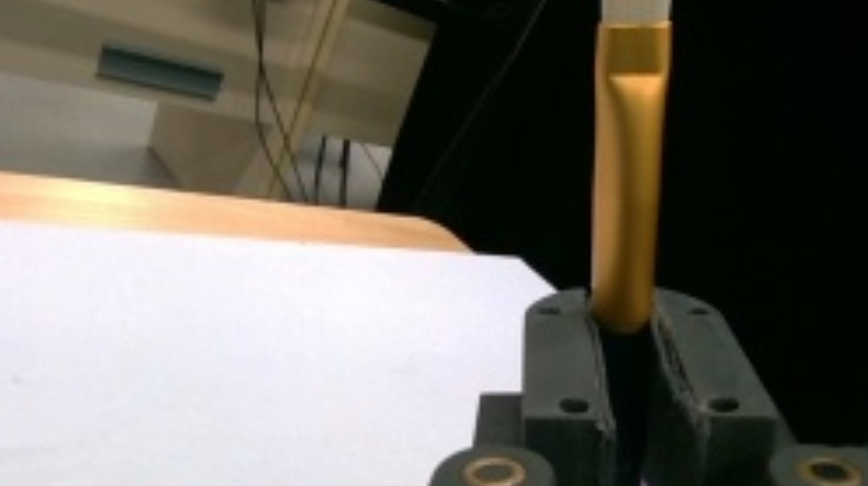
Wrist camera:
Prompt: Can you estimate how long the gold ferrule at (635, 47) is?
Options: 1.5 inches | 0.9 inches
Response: 1.5 inches

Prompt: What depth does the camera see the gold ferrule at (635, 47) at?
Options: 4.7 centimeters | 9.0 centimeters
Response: 9.0 centimeters

